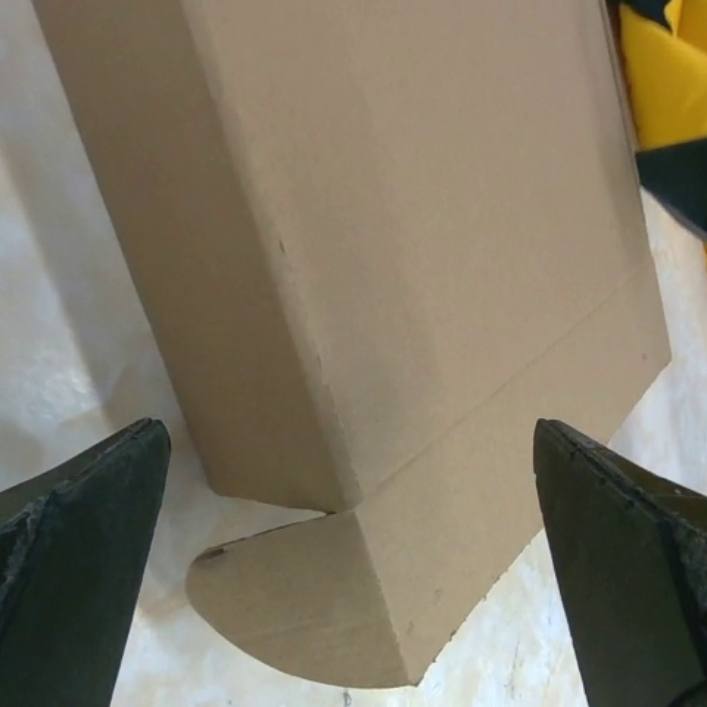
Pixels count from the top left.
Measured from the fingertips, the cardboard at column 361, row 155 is 0.079 m away.
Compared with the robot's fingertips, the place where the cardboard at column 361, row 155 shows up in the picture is higher.
